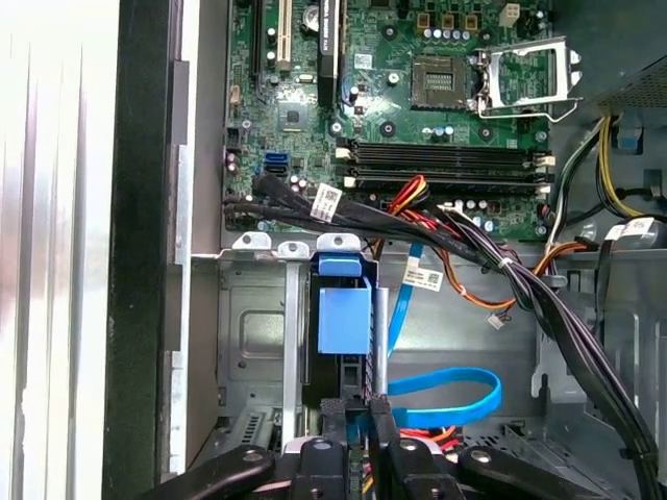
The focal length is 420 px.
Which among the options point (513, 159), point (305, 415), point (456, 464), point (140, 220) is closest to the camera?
point (456, 464)

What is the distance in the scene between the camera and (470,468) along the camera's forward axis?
4.04 inches

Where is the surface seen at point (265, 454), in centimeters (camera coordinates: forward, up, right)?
(10.5, -5.1, -1.7)

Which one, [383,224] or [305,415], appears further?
[383,224]

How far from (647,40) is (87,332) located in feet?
1.363

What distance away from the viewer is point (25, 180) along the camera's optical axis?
31.4 cm

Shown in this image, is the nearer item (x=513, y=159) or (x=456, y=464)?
(x=456, y=464)

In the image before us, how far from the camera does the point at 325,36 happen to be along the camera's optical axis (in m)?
0.238

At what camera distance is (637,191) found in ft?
1.062

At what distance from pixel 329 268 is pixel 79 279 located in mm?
245

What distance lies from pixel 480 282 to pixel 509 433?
0.113m

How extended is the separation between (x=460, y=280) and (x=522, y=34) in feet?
0.637

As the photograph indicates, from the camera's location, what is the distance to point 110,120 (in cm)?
31.8

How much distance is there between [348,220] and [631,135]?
25.8 centimetres

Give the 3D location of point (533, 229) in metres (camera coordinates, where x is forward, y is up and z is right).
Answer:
(0.311, 0.019, 0.152)

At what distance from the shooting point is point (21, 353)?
12.26 inches

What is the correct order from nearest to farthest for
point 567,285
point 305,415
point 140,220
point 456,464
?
point 456,464 → point 140,220 → point 305,415 → point 567,285

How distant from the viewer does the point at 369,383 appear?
0.562 ft

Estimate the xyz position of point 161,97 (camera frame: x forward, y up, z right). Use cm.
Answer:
(14.7, 5.6, -6.1)

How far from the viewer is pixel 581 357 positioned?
20.4 centimetres

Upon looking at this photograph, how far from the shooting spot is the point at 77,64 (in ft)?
1.045

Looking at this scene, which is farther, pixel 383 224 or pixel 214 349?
pixel 214 349

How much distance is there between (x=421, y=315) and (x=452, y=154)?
124mm
